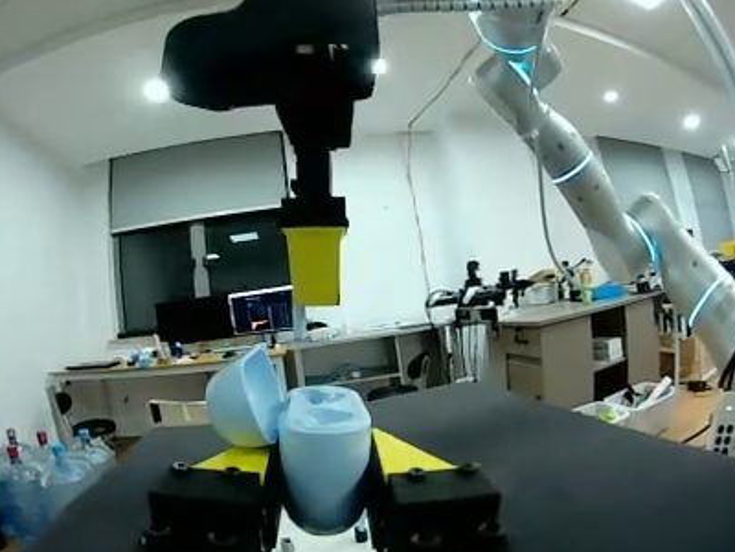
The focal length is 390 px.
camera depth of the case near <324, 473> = 93 mm
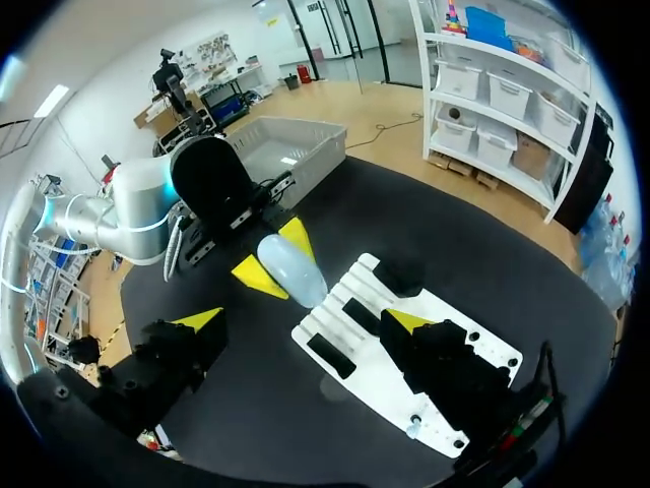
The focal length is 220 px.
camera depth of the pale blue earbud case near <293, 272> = 123 mm
